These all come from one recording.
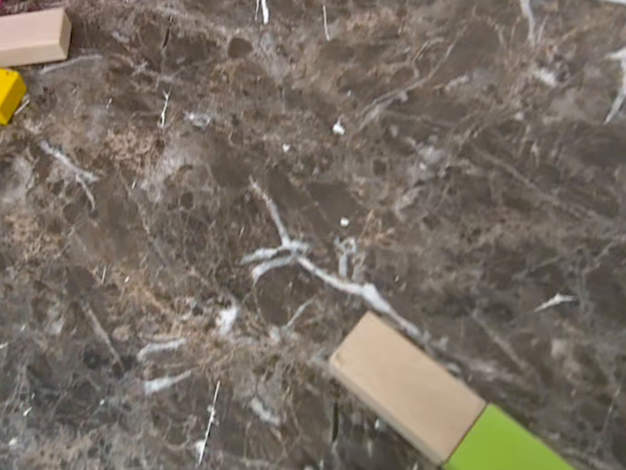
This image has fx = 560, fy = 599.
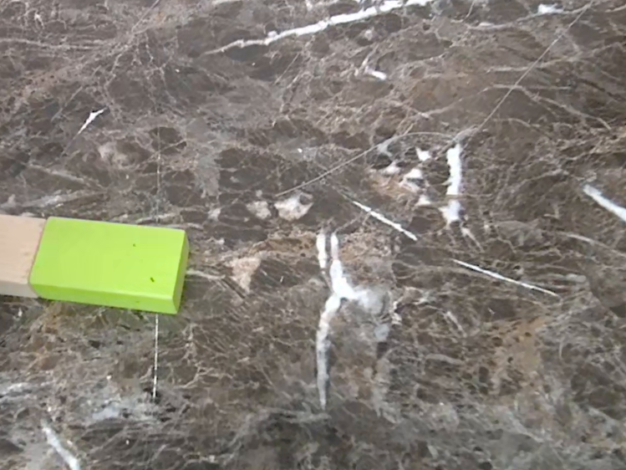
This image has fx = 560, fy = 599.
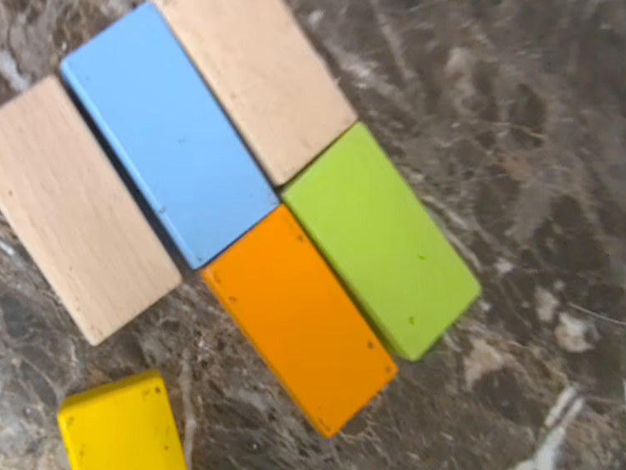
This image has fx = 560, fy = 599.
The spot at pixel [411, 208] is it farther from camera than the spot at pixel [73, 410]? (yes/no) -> yes
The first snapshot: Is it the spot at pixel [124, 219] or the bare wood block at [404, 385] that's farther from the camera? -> the spot at pixel [124, 219]
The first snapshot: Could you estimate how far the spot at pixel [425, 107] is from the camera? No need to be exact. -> 334 mm
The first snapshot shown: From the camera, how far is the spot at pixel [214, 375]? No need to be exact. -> 258 mm
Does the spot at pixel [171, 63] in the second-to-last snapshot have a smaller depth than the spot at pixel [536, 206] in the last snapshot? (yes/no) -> no
